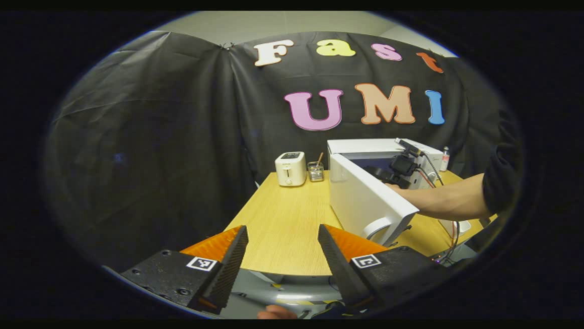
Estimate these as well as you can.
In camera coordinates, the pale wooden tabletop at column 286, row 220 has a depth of 54.2 centimeters.
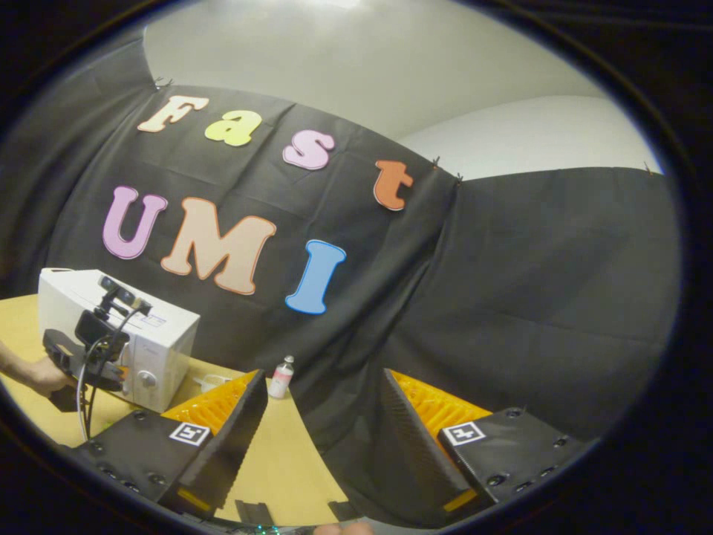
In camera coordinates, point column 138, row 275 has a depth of 60.1 centimeters.
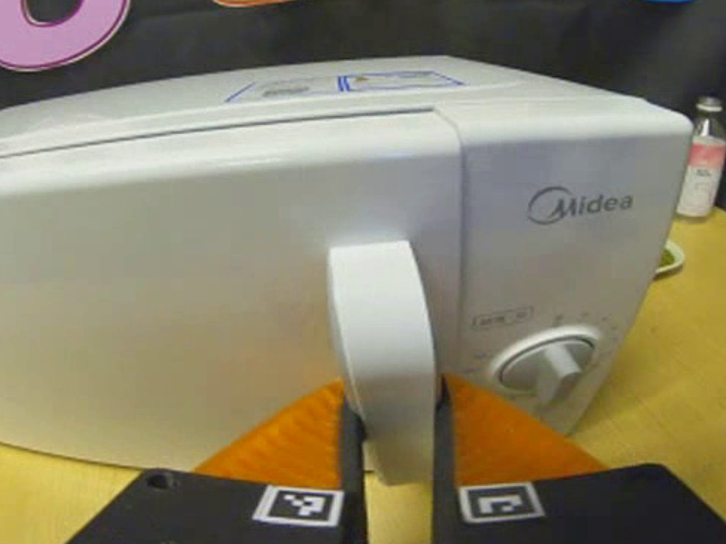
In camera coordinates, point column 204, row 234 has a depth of 11.8 centimeters.
